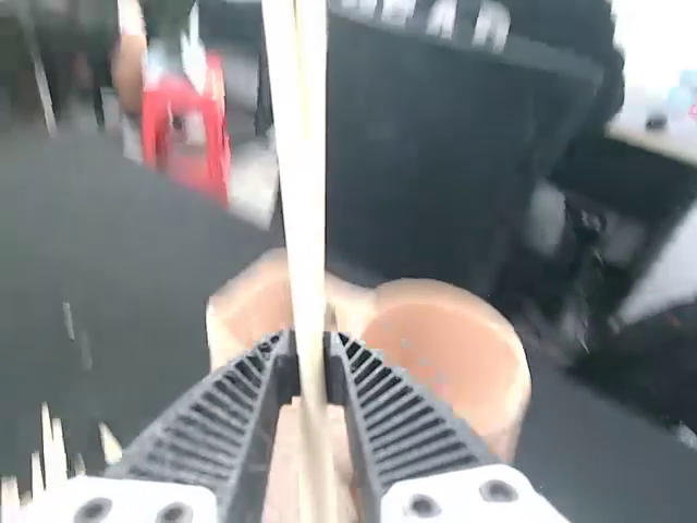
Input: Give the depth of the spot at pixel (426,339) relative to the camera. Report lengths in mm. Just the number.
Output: 259
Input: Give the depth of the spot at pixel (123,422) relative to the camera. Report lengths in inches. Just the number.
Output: 14
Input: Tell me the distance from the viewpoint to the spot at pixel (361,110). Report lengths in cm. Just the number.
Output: 67
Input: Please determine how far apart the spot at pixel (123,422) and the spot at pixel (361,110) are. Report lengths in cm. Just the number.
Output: 48
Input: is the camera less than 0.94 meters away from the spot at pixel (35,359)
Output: yes
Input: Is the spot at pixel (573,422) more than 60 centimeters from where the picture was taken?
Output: no
